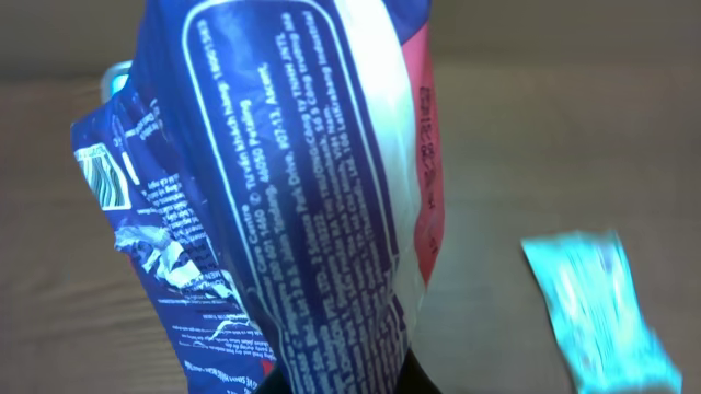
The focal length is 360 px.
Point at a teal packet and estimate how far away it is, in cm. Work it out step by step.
Position in the image: (619, 361)
Edge pixels: (555, 336), (636, 301)
Size in the image = sqrt((636 - 555)**2 + (336 - 301)**2) = 88 px
True size ~ 7.1 cm
Distance from the camera = focal length * true size / size in the image = 360 * 7.1 / 88 = 29.0 cm
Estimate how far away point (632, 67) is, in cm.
36.5
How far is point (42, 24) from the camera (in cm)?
36.9
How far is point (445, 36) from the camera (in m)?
0.40
